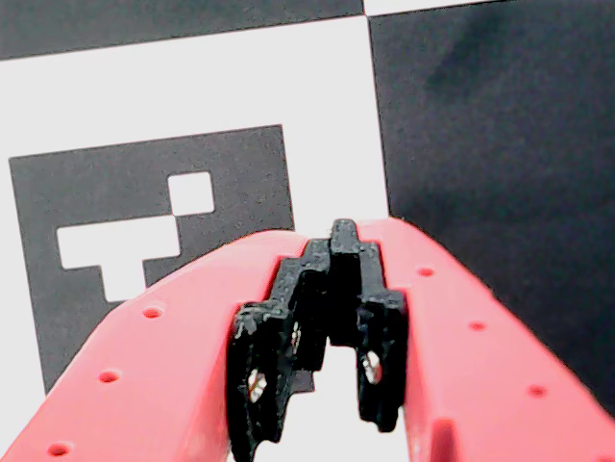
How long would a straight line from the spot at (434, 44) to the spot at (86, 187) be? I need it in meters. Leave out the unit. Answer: 0.051
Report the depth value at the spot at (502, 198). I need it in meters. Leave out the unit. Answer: 0.083
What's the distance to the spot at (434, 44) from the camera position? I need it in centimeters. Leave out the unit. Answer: 8.1
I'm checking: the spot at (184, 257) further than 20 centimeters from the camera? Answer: Nope
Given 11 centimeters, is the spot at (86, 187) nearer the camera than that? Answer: Yep
